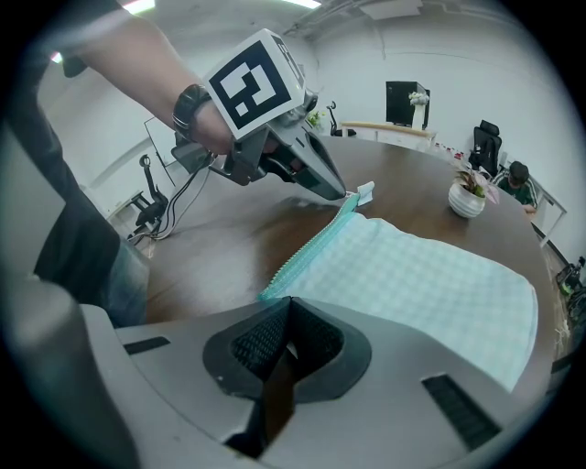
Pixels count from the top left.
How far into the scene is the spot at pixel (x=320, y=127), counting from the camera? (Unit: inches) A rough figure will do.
It's 138 inches away.
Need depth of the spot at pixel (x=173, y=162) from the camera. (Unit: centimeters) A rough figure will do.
I'd say 211 centimeters.
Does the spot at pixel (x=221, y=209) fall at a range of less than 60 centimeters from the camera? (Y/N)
Y
